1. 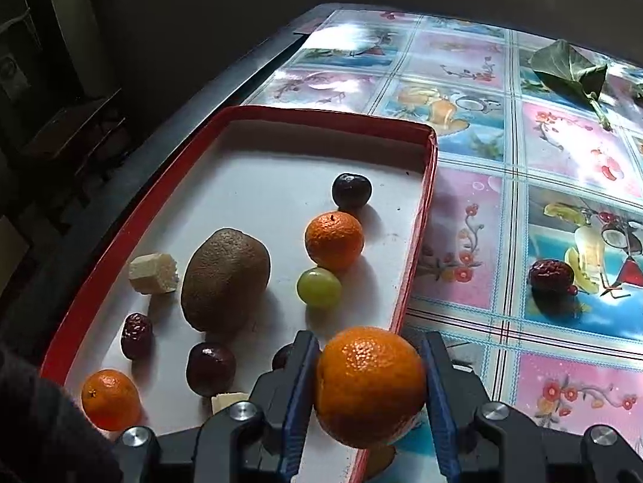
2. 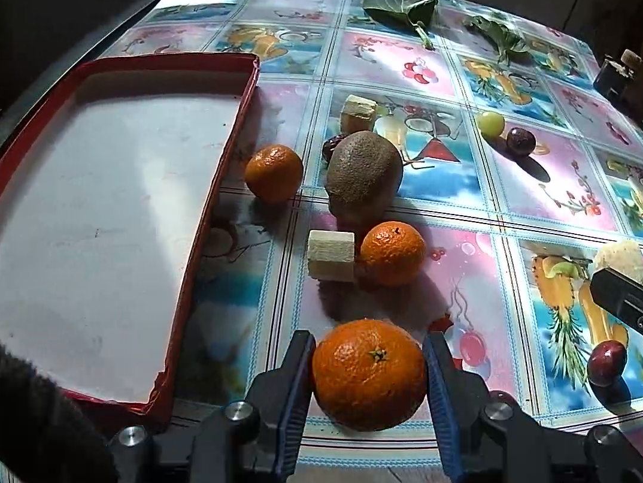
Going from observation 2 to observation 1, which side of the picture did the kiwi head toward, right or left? left
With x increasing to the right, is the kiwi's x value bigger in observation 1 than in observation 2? no
